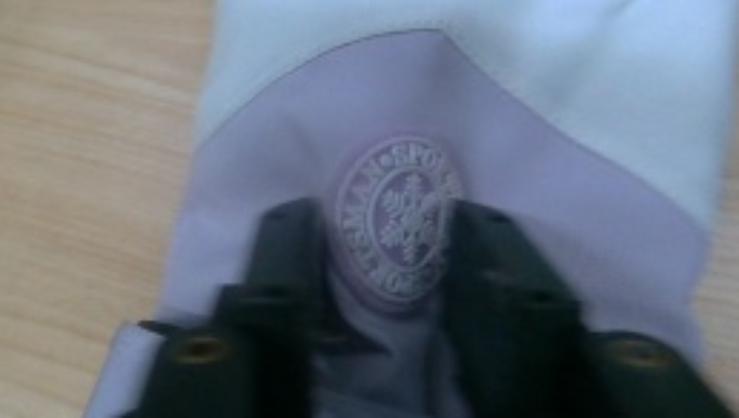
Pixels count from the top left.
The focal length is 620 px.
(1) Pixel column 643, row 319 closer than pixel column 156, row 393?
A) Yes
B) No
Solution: B
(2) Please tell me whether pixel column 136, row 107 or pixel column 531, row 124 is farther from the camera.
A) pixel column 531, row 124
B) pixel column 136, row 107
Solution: B
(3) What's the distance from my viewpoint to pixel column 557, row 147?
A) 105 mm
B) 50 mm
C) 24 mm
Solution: A
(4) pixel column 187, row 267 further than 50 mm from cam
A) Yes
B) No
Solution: A
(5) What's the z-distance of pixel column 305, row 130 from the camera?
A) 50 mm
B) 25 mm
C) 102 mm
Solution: C
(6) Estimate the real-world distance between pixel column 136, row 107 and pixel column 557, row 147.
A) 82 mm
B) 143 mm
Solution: B
